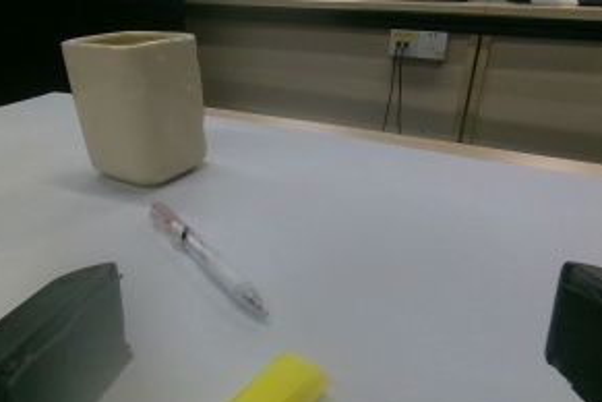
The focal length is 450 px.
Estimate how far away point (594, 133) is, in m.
1.339
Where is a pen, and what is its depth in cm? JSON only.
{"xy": [207, 257], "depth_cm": 26.5}
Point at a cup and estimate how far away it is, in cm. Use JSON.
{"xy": [133, 102], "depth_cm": 32.7}
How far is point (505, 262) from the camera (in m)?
0.271
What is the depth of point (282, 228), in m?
0.307
